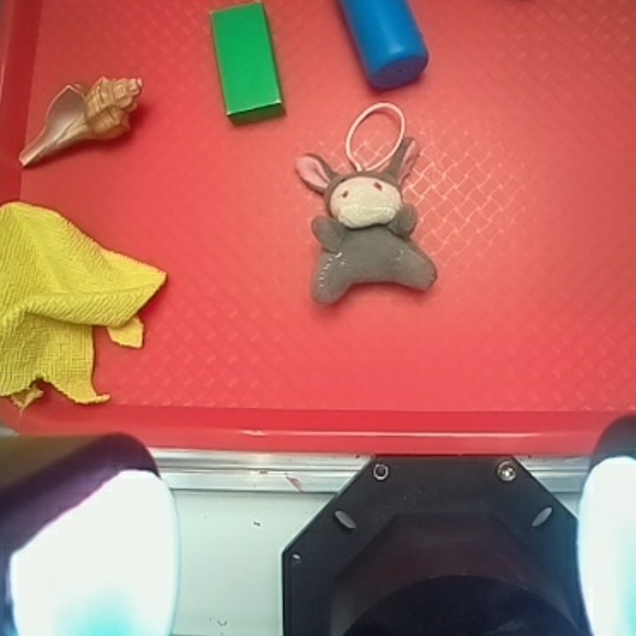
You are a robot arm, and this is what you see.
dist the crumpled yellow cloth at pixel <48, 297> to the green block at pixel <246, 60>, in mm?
158 mm
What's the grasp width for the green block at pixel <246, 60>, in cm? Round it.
3 cm
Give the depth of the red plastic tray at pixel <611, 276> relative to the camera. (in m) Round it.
0.30 m
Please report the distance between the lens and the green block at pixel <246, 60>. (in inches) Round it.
12 in
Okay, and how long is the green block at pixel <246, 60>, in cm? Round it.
6 cm
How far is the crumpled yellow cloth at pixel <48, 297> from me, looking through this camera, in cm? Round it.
28 cm
